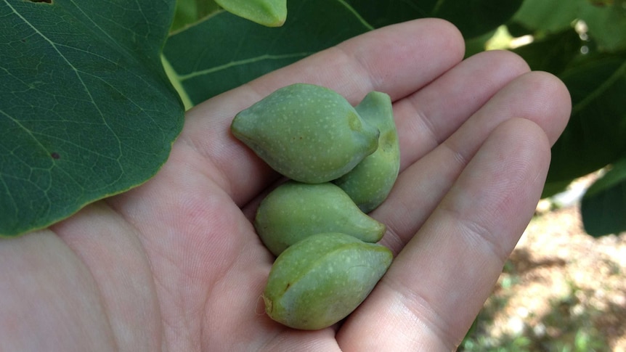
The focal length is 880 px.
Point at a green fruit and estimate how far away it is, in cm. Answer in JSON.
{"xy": [306, 133], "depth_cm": 20.6}
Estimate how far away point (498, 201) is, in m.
0.20
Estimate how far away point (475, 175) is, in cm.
20.7
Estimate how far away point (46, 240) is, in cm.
16.8
